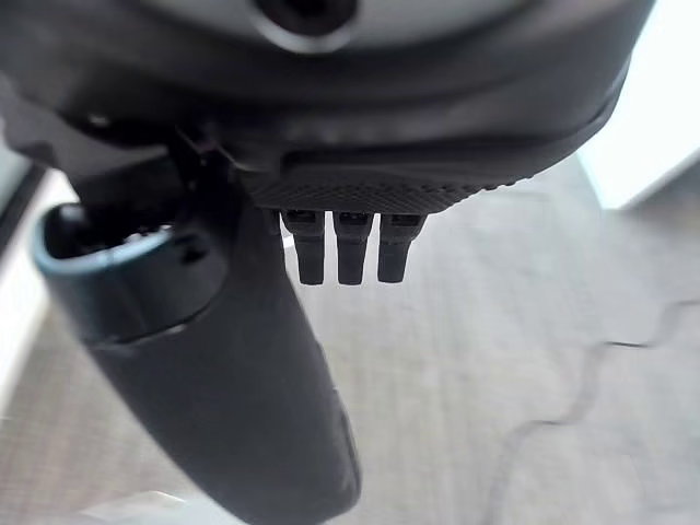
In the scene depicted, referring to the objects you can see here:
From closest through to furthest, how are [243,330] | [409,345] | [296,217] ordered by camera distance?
1. [243,330]
2. [296,217]
3. [409,345]

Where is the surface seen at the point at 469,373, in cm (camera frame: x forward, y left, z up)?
(68.7, -25.0, -20.5)

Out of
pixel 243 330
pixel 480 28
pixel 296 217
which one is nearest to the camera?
pixel 480 28

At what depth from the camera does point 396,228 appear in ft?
0.434

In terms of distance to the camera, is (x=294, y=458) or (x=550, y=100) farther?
(x=294, y=458)

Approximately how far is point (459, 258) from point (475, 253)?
5.0 cm

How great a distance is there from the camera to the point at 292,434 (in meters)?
0.081

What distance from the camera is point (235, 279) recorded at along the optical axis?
58 millimetres

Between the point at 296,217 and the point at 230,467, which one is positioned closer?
the point at 230,467

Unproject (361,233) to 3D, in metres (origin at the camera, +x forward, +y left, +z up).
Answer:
(0.141, -0.005, 0.018)

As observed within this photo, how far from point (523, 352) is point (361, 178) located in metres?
0.792

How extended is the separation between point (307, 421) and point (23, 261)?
16.62 inches

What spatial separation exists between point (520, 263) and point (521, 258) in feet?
0.048

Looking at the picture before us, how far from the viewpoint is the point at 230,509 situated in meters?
0.088

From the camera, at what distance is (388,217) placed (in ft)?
0.415

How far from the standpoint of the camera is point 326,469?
9.2 cm

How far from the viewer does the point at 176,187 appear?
51mm

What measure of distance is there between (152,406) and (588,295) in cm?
100.9

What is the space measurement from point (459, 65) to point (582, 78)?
0.018 m

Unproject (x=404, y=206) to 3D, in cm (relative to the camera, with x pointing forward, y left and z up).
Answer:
(8.4, -1.4, 1.8)

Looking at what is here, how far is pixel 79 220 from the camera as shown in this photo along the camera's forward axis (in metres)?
0.052

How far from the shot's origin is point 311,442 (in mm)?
85

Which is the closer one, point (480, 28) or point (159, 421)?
point (480, 28)
